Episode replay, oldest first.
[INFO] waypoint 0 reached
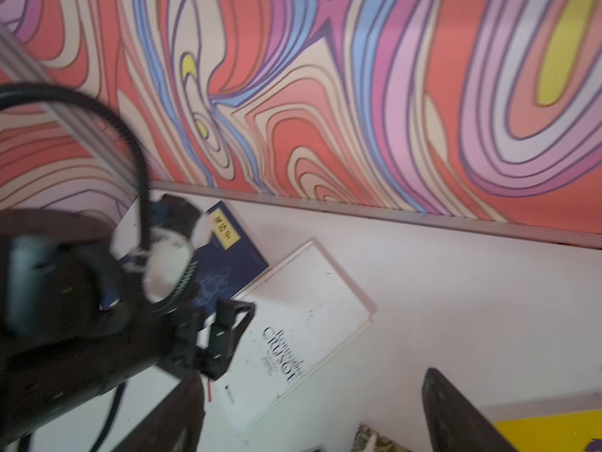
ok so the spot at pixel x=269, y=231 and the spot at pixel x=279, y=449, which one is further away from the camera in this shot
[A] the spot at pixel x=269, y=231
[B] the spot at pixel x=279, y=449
[A] the spot at pixel x=269, y=231

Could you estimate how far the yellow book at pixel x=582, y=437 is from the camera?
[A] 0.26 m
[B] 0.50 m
[A] 0.26 m

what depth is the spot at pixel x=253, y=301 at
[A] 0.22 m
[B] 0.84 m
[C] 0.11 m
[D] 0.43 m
[D] 0.43 m

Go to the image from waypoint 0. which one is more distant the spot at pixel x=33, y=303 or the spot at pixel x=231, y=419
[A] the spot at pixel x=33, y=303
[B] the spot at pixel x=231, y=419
[B] the spot at pixel x=231, y=419

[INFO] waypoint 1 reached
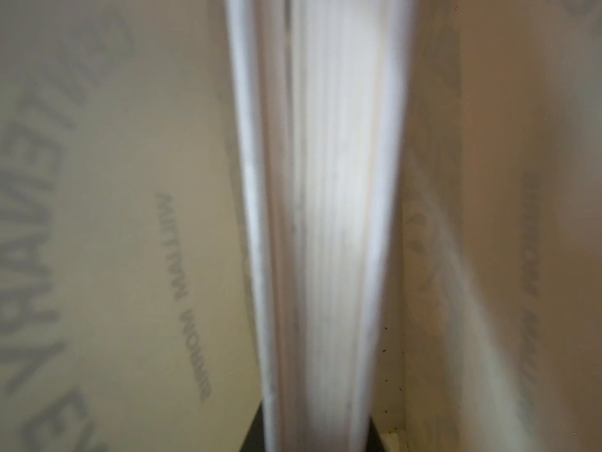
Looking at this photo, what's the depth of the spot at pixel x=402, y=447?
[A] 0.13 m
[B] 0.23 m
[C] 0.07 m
[B] 0.23 m

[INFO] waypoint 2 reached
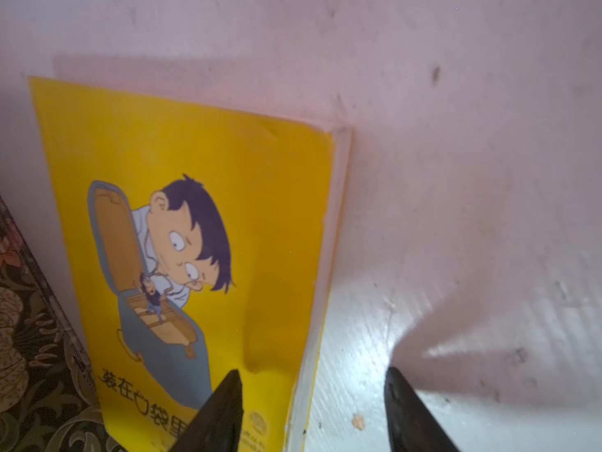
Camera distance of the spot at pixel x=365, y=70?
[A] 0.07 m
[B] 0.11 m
[A] 0.07 m

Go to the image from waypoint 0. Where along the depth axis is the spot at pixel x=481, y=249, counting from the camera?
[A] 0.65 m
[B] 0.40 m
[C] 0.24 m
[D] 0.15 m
[B] 0.40 m

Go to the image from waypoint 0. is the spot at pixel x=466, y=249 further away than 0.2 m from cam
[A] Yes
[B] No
[A] Yes

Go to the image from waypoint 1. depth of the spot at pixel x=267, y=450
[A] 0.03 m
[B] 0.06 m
[B] 0.06 m

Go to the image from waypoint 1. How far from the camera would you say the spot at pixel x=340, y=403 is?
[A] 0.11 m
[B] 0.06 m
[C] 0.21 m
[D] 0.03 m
[B] 0.06 m

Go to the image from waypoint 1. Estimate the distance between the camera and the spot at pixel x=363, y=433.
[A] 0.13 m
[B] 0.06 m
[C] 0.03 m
[B] 0.06 m

